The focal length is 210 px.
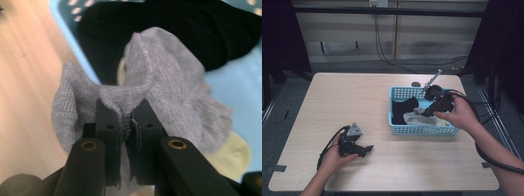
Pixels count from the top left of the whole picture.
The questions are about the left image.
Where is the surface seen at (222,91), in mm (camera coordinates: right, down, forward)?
(108, -8, 267)

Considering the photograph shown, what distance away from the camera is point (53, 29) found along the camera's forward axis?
0.257 metres

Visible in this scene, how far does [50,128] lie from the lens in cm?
24.6

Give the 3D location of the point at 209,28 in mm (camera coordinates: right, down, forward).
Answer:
(87, -79, 253)

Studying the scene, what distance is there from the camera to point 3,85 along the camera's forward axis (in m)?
0.245

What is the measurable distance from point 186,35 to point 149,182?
207mm

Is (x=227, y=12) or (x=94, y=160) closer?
(x=94, y=160)

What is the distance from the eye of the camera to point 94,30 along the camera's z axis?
8.88 inches

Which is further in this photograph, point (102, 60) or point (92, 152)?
point (102, 60)

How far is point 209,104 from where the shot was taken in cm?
23.6

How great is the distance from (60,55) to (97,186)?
0.231m

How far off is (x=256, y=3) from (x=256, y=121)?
134 millimetres

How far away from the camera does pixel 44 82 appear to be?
0.250 meters

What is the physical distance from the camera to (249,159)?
0.253m

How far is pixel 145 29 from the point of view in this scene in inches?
9.93

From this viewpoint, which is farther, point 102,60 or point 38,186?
point 102,60

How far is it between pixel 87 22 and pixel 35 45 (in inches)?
3.41
